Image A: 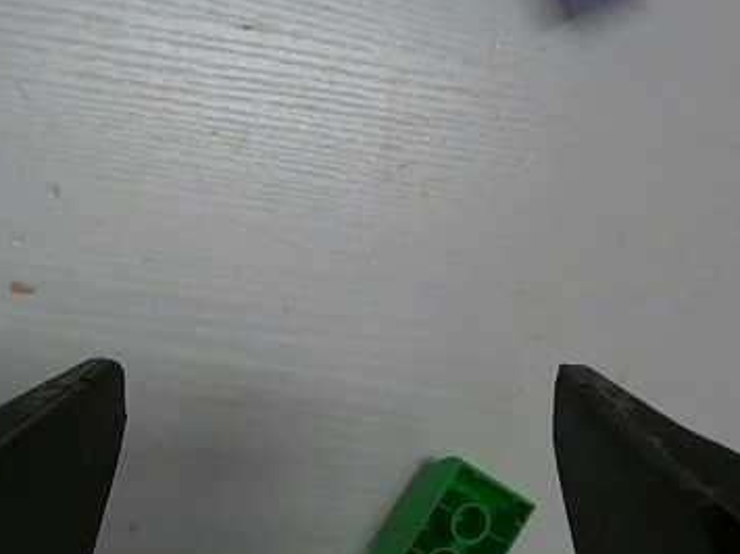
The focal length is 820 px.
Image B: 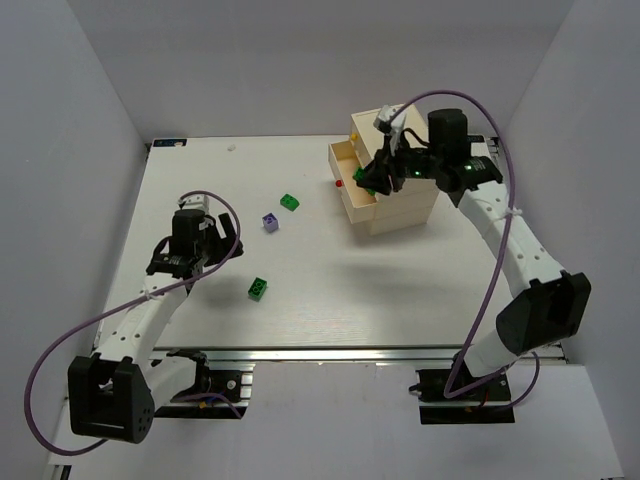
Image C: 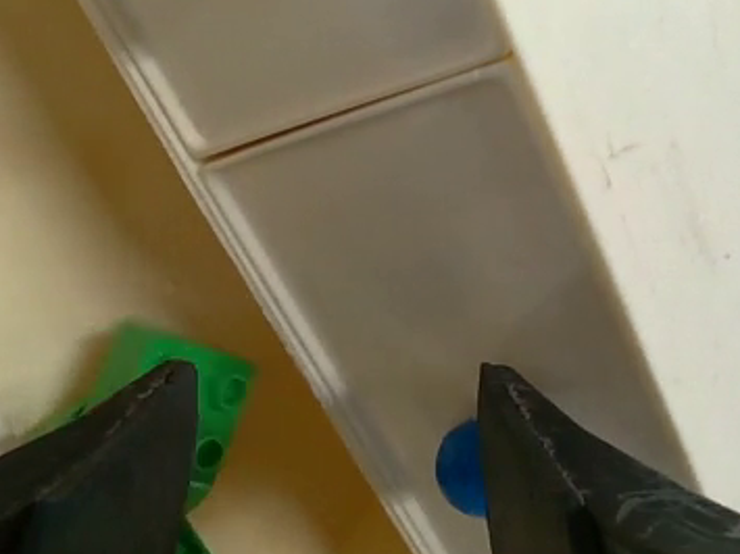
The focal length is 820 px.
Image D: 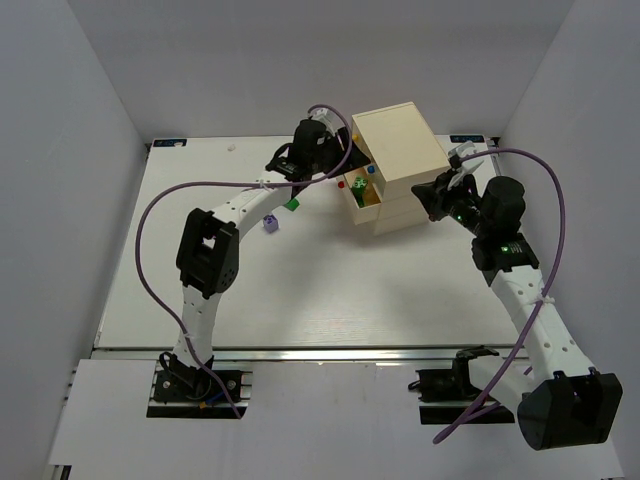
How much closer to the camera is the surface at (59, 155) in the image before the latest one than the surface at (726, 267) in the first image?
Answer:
7.6 centimeters
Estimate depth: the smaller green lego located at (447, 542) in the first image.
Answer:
25.4 centimeters
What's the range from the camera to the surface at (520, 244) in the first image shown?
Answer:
27.4 centimeters
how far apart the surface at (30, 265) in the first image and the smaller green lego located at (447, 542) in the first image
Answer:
15.0 centimeters
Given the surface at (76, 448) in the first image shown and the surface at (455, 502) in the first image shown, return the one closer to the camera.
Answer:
the surface at (76, 448) in the first image shown
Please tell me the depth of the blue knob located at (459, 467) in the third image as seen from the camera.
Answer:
15.5 centimeters
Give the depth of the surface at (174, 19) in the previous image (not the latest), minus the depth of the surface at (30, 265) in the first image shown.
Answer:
-9.0 centimeters
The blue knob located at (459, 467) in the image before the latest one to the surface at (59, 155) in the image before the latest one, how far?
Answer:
13.9 centimeters
